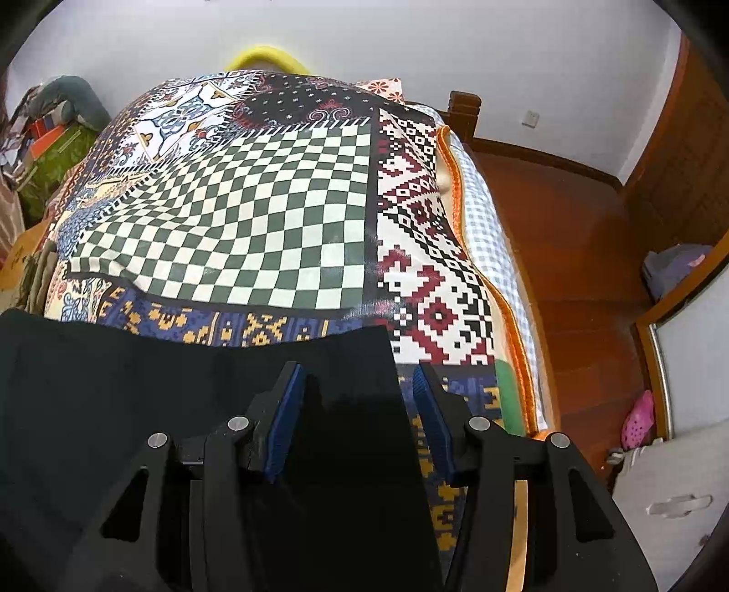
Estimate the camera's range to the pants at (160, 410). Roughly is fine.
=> 12 cm
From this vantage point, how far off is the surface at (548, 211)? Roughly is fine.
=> 98 cm
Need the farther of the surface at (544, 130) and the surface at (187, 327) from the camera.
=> the surface at (544, 130)
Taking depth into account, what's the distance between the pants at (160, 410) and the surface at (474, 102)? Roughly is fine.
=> 73 cm
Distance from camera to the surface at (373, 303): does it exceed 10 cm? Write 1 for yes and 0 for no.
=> 1
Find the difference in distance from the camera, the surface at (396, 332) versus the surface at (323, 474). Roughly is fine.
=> 5 cm
